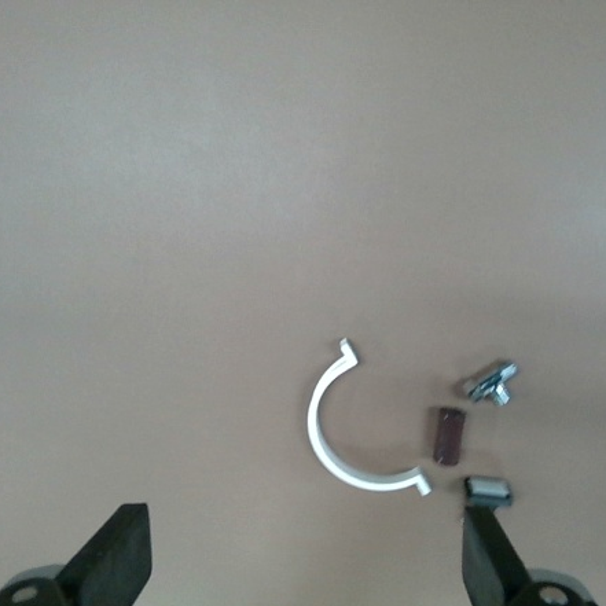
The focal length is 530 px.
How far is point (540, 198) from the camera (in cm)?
55.5
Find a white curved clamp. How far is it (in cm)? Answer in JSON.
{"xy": [355, 477], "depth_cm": 61.8}
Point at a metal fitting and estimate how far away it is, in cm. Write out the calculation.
Pixel: (489, 385)
Edges: (473, 400), (516, 374)
Apparent span = sqrt((516 - 473)^2 + (400 - 374)^2) = 50 px
Real span: about 5.9 cm
Distance from the camera = focal length * real span / apparent span = 530 * 5.9 / 50 = 62.5 cm
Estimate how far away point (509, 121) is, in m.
0.541
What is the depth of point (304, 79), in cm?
54.3
